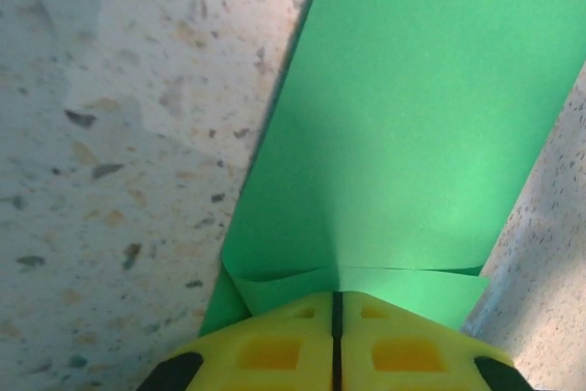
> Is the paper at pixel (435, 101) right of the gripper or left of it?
right
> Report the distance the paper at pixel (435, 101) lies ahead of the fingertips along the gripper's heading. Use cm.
approx. 2.1 cm
